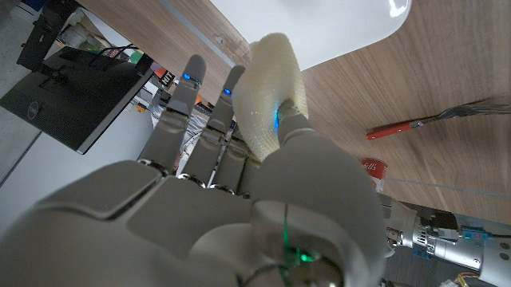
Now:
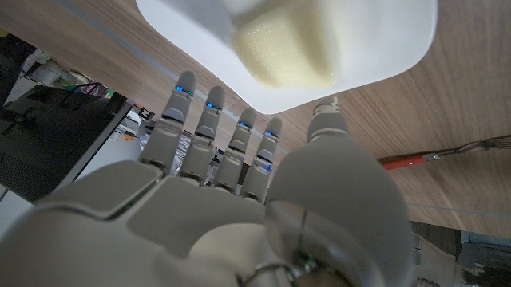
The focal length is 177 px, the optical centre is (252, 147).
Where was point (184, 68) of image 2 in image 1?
[214, 30]
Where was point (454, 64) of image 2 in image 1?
[432, 33]
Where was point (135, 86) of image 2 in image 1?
[164, 47]
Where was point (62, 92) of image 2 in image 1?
[89, 54]
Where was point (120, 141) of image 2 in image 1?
[133, 112]
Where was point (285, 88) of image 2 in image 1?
[299, 50]
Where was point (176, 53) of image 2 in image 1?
[210, 15]
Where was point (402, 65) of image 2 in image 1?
[390, 29]
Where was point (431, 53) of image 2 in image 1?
[414, 22]
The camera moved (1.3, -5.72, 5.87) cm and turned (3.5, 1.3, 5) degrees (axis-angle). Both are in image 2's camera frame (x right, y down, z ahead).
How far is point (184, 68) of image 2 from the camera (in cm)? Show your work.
Same point in image 1: (214, 30)
Lens distortion: small, but non-square pixels can throw off triangulation
Estimated depth ≈ 27.6 cm
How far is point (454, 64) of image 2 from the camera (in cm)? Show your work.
Same point in image 1: (432, 33)
Lens distortion: small, but non-square pixels can throw off triangulation
Estimated depth ≈ 15.1 cm
